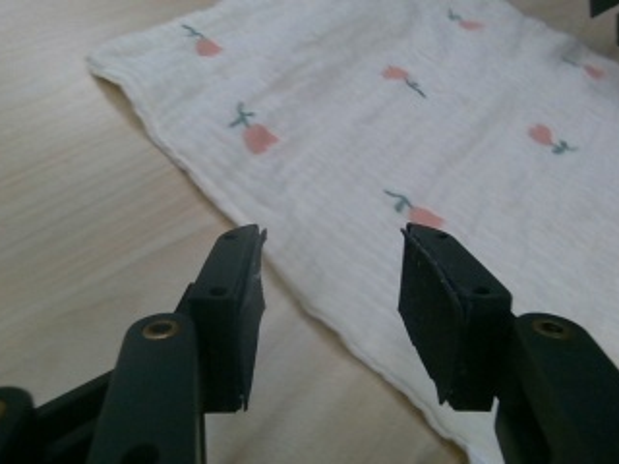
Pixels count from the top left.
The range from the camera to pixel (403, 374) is 14 cm.
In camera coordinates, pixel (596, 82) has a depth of 29 cm.
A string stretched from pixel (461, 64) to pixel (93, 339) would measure 25 cm.
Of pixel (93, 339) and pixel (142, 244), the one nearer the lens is pixel (93, 339).
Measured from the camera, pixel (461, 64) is 27 cm away.
